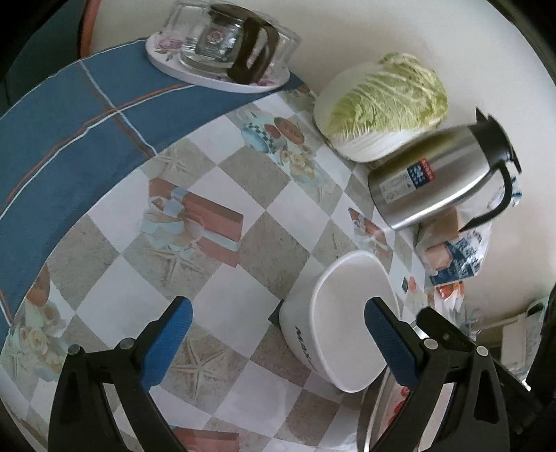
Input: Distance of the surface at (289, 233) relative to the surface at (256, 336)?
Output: ~106 mm
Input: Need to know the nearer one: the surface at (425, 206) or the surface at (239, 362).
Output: the surface at (239, 362)
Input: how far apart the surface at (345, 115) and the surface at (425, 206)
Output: ~193 mm
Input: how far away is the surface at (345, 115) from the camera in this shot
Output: ~235 mm
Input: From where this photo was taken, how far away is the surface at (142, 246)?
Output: ~142 mm
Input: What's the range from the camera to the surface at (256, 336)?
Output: ~167 mm
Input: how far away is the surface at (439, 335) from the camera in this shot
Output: ~110 mm
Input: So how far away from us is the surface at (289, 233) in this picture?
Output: ~219 mm
